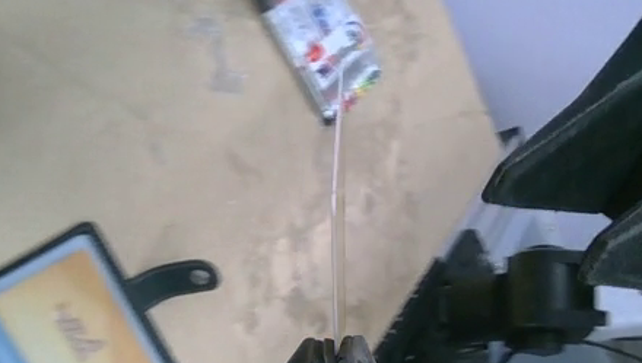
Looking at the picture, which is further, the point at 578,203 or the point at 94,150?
the point at 94,150

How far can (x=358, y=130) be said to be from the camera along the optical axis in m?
0.56

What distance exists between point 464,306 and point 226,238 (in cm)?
24.5

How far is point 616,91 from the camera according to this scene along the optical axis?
184 mm

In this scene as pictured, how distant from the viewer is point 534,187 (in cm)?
18.4

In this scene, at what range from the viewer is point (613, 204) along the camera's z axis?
21.9 centimetres

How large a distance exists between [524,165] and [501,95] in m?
0.62

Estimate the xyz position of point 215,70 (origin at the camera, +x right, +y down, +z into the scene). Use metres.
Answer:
(-0.072, -0.075, 0.450)

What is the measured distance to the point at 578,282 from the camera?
0.49 meters

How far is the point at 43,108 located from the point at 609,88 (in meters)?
0.29

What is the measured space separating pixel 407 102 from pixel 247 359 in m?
0.32

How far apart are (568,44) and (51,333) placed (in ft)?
1.95

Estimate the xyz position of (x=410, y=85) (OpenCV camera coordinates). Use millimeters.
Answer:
(92, -96, 640)

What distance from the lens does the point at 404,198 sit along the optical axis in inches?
23.36

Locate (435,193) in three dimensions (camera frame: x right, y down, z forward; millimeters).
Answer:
(117, 13, 635)

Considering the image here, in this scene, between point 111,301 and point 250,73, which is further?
point 250,73

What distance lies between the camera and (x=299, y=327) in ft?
1.51

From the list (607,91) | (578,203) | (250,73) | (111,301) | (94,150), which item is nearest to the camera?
(607,91)

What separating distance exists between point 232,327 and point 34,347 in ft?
0.44

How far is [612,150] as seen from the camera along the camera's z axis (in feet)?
0.65

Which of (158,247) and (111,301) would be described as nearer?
(111,301)

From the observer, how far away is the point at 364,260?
53.0 centimetres

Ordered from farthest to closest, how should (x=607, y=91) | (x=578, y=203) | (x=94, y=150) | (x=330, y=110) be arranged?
(x=330, y=110) → (x=94, y=150) → (x=578, y=203) → (x=607, y=91)
